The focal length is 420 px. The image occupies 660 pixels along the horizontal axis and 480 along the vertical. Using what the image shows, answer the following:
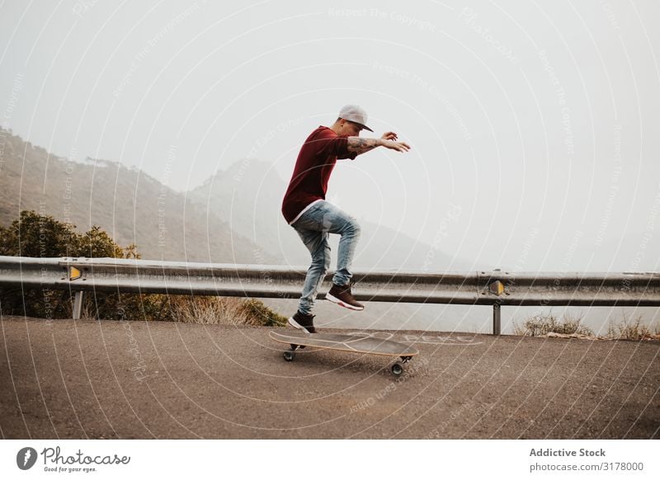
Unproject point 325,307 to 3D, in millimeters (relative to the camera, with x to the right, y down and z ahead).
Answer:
(-459, 6808, 42375)

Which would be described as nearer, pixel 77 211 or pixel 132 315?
pixel 132 315

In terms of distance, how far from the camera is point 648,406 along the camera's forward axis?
3.09 meters

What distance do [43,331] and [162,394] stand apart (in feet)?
8.63

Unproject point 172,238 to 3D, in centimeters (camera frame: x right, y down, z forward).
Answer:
(-2598, -20, 6881)

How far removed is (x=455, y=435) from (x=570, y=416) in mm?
904

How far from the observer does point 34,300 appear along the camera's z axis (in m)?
5.88

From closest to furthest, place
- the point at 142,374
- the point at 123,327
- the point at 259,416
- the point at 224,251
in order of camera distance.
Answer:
the point at 259,416
the point at 142,374
the point at 123,327
the point at 224,251

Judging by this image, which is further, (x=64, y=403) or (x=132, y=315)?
(x=132, y=315)

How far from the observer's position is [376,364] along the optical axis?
3.96 m

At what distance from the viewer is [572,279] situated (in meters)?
5.21

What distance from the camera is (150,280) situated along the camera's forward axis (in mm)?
5637

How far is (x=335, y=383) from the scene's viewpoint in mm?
3418

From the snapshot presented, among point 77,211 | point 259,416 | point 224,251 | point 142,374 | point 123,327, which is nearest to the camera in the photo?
point 259,416

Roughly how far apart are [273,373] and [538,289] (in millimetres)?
3532

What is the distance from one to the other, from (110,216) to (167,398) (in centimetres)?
6178

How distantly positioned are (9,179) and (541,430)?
48.6 metres

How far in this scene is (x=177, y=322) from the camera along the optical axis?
5465 mm

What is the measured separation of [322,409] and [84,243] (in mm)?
5697

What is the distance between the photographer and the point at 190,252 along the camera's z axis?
59.1 metres

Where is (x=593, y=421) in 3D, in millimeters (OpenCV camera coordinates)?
(1792, 1237, 2846)

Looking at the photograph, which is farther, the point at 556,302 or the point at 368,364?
the point at 556,302

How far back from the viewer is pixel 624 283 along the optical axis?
5141mm
